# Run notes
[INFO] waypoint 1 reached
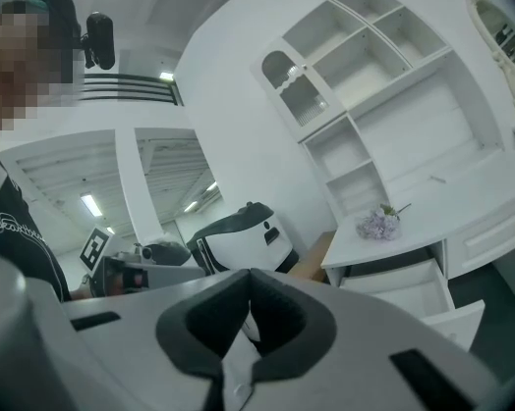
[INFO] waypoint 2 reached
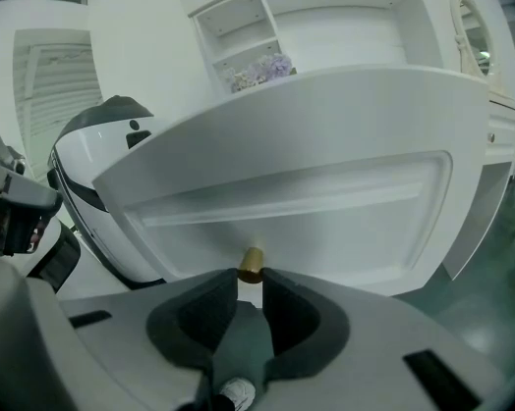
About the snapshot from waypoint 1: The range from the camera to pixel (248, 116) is 1.21 m.
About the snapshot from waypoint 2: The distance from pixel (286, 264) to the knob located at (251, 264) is 0.03 m.
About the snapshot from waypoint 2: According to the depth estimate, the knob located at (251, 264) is 0.12 m from the camera.
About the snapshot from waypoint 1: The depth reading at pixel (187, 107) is 1.81 m.
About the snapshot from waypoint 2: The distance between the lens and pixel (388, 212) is 0.10 m.
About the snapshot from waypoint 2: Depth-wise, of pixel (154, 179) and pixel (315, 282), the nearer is pixel (315, 282).
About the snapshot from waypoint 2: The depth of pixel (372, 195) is 0.10 m.
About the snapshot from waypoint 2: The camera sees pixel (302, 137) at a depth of 0.08 m.
